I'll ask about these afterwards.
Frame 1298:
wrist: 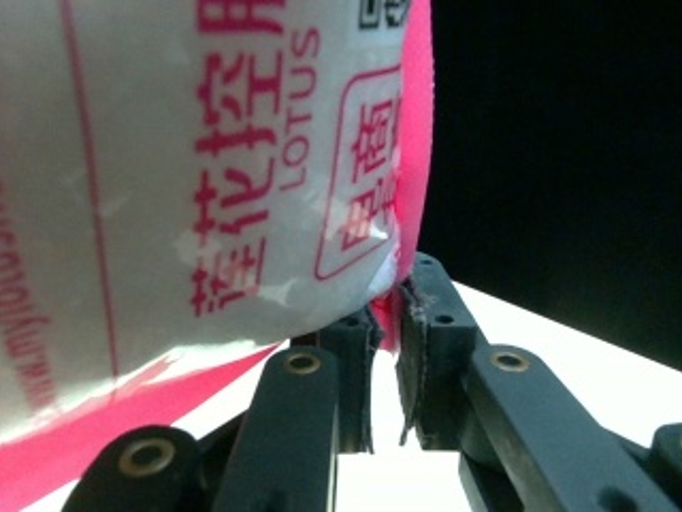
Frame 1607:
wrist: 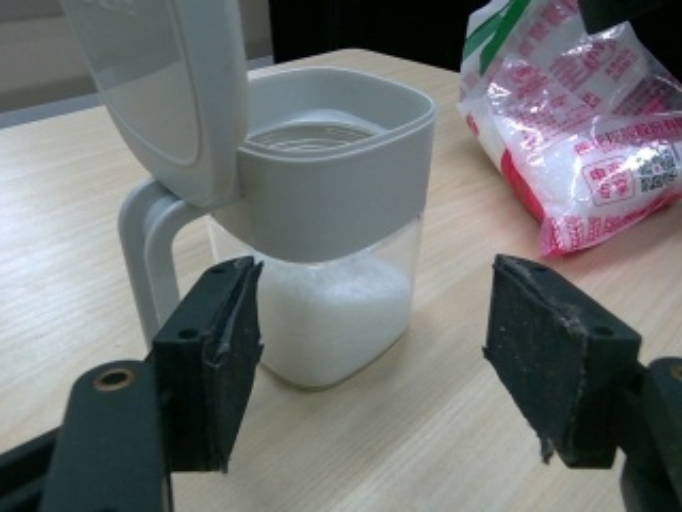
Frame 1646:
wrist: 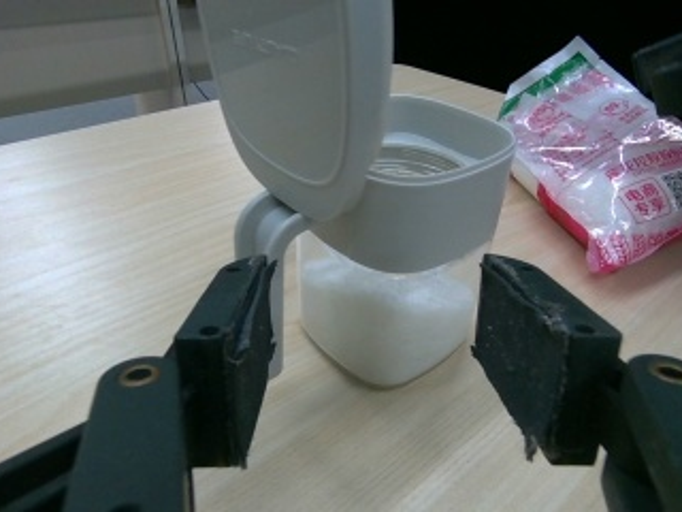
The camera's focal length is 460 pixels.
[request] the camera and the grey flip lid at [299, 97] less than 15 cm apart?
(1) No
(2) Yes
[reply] (2) Yes
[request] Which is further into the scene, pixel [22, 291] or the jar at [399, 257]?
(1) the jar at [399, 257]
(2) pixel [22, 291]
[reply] (2) pixel [22, 291]
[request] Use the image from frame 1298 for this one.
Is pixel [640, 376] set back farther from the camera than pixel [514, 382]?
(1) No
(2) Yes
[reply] (2) Yes
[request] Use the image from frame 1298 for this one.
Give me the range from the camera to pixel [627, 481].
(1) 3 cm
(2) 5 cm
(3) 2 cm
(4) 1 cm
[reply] (2) 5 cm
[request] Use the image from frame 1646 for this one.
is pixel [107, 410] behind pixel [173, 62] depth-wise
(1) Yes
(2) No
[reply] (2) No
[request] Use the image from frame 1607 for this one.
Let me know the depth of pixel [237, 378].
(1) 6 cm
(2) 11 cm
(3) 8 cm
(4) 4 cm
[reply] (3) 8 cm
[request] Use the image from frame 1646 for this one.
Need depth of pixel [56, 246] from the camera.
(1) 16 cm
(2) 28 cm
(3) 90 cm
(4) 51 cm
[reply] (2) 28 cm
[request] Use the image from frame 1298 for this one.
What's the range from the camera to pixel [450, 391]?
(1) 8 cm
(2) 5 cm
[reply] (1) 8 cm
